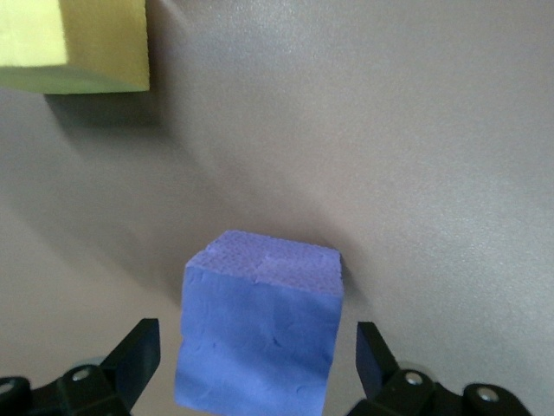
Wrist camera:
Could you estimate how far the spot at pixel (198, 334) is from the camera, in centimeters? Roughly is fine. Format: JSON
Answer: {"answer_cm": 12}
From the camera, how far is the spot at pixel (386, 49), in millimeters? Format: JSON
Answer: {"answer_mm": 150}
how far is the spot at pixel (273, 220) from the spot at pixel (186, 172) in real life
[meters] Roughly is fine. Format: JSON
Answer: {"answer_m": 0.05}
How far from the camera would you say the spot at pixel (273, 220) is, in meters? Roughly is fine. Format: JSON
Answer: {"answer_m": 0.17}
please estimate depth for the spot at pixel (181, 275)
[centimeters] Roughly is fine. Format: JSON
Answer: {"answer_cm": 19}
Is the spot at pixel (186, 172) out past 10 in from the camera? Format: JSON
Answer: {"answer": false}
